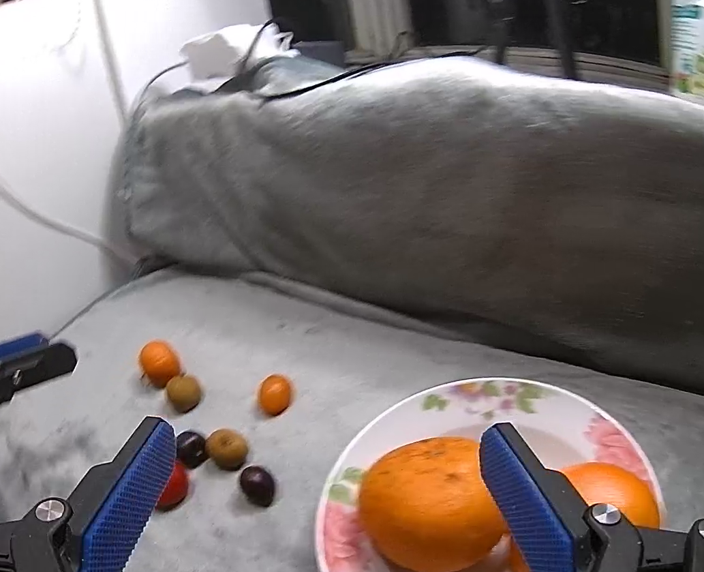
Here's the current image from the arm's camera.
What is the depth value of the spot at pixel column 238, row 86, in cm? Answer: 38.0 cm.
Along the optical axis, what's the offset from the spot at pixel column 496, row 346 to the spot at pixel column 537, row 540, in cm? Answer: -24.7 cm.
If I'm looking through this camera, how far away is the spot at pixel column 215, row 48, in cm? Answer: 35.5 cm.
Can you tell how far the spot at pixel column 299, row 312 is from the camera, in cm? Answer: 38.3 cm.
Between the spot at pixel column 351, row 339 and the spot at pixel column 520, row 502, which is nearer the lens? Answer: The spot at pixel column 520, row 502.
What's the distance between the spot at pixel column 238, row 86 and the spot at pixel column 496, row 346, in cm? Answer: 34.3 cm.
